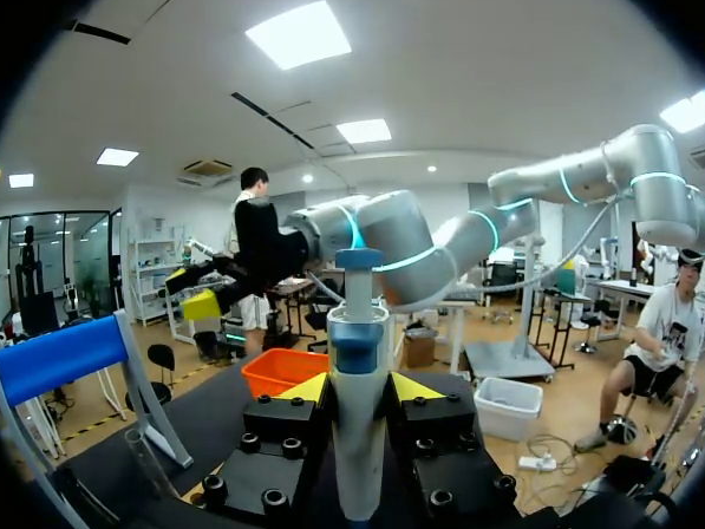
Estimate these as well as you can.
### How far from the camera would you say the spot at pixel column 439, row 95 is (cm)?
It's about 198.6 centimeters away.

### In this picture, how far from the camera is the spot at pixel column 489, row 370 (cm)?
Close to 173.6 centimeters.

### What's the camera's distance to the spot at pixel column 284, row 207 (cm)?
Around 598.4 centimeters.

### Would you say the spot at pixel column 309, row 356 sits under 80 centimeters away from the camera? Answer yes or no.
Yes.

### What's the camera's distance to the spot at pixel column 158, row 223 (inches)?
Roughly 141.1 inches from the viewpoint.

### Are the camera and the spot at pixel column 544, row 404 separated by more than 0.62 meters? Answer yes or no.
Yes.

